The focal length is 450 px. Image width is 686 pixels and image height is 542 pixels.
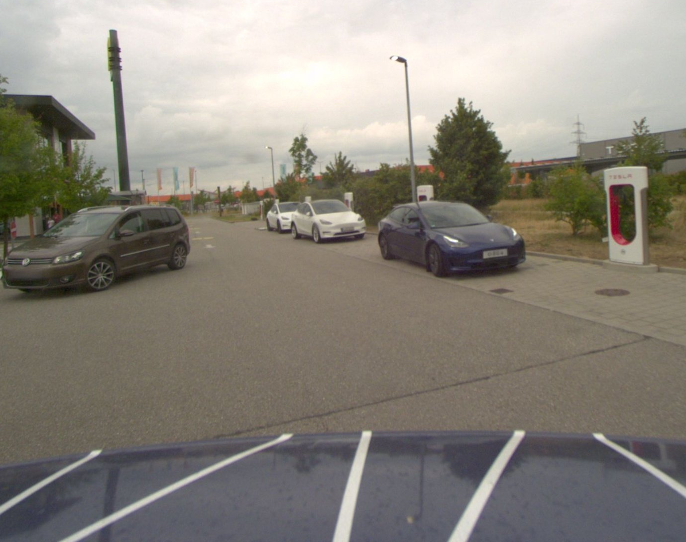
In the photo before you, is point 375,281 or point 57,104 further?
point 57,104

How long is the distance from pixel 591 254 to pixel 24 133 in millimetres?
15005

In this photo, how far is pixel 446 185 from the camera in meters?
17.2

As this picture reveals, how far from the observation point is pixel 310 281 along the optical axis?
9.84 metres

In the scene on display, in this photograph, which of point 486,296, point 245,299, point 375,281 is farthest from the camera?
point 375,281

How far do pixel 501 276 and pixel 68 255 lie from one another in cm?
820

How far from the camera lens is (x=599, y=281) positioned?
25.4ft

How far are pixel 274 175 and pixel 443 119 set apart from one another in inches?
722

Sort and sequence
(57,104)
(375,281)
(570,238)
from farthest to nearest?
(57,104) > (570,238) > (375,281)

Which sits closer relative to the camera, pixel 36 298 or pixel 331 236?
pixel 36 298

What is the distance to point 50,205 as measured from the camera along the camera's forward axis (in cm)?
1416

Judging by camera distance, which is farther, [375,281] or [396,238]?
[396,238]

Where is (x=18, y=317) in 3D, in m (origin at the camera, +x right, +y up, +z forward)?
(-5.35, -0.72, 8.00)

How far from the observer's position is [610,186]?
764 centimetres

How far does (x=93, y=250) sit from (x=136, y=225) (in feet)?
5.02

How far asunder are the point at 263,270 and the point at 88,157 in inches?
605

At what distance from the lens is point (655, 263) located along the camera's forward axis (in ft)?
27.1

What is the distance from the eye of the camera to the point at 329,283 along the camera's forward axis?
9.46 m

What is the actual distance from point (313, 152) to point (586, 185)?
21.2m

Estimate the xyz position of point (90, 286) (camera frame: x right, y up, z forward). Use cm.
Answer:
(-477, -24, 902)

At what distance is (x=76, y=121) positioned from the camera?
35.8 meters

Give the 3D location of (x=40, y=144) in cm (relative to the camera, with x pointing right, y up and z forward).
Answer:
(-921, 390, 1394)

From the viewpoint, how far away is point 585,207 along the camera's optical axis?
10.5 meters
